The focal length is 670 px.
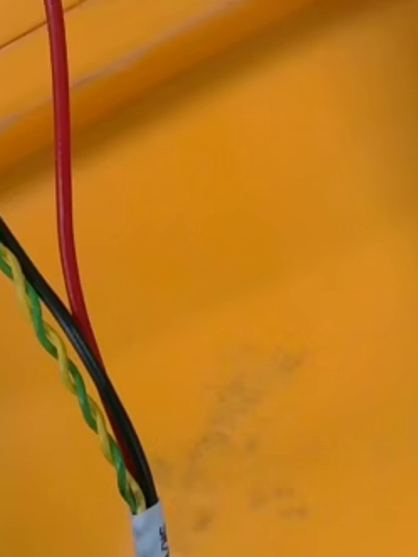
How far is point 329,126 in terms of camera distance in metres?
0.226

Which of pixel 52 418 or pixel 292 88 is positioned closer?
pixel 292 88

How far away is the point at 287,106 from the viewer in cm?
22.5

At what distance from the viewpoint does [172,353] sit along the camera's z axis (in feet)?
0.801

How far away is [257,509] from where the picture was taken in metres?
0.260

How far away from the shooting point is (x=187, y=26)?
0.158 m

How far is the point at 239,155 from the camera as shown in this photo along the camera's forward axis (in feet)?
0.748

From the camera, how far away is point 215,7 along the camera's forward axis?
15.7cm

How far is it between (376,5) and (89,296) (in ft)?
0.443

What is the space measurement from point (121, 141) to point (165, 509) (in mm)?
143

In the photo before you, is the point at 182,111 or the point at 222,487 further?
the point at 222,487

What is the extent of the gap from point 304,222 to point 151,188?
0.054 metres

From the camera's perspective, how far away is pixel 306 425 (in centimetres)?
25.1

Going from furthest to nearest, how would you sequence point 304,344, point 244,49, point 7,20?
point 304,344
point 244,49
point 7,20

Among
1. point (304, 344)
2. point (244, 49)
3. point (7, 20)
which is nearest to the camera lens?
point (7, 20)

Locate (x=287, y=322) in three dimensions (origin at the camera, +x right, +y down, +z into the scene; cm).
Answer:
(2.8, 1.6, 24.2)

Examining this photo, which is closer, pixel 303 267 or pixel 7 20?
pixel 7 20

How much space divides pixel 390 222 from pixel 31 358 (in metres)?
0.138

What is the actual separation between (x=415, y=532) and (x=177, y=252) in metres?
0.148

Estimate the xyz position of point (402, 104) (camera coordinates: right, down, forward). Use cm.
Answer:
(6.3, -5.7, 22.6)

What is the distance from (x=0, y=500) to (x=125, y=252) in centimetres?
11.5

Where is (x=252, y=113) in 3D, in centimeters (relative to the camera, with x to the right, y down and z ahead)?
(1.4, -5.4, 22.5)

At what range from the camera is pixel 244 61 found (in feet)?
0.726
